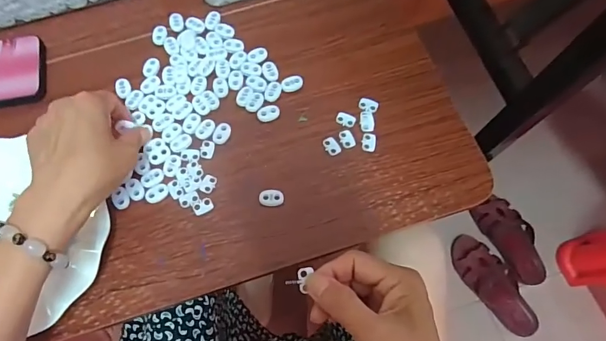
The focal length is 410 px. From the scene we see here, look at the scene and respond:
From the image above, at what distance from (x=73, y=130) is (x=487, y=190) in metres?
0.369

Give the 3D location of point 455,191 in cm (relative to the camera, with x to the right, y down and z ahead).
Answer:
(14.4, 2.1, 41.2)

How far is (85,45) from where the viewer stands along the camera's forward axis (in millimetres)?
453

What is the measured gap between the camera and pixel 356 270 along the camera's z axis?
1.010ft

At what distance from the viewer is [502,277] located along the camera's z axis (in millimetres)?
881

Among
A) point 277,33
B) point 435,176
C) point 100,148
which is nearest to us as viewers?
point 100,148

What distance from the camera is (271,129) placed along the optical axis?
422mm

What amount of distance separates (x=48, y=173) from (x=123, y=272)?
0.116m

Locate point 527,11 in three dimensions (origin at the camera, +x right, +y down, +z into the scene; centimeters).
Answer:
(23.8, -16.9, 48.9)

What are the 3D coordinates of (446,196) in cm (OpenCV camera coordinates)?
(13.5, 2.6, 41.0)

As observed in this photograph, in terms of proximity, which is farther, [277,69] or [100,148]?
[277,69]

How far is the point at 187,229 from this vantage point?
0.377 meters

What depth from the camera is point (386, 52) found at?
0.461 m

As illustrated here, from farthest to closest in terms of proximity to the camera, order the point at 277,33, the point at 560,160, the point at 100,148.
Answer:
the point at 560,160 > the point at 277,33 > the point at 100,148

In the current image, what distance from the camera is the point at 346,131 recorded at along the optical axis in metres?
0.424

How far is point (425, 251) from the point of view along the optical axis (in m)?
0.481

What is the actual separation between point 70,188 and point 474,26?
480 millimetres

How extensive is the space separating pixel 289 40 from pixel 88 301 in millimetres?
331

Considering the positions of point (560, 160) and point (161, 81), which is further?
point (560, 160)

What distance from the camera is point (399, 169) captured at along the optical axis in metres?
0.416

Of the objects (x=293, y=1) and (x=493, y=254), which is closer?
(x=293, y=1)

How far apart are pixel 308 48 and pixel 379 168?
0.499 feet

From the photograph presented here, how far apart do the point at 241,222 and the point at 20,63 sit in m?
0.291
